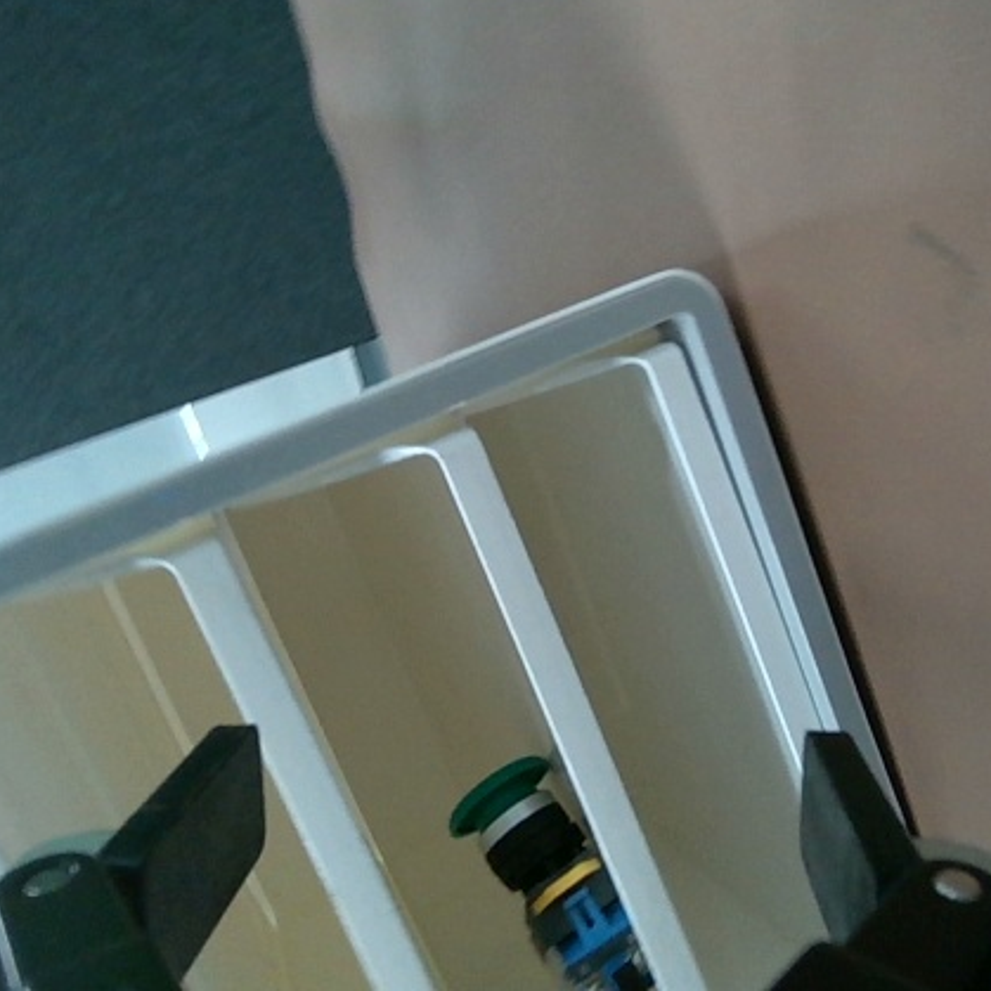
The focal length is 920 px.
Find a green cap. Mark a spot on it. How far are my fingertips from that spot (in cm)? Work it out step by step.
Where the fingertips would meet: pixel (531, 780), depth: about 16.4 cm
Green cap: pixel (504, 788), depth: about 30.5 cm
Forward = object depth - fingertip depth = 30.5 - 16.4 = 14.1 cm
Right of the fingertips: about -1.8 cm
Down from the fingertips: about 5.6 cm
Total distance = sqrt(forward^2 + right^2 + down^2) = sqrt(14.1^2 + (-1.8)^2 + 5.6^2) = 15.3 cm
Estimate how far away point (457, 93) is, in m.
0.38
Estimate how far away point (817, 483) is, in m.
0.27
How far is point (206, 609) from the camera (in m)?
0.21
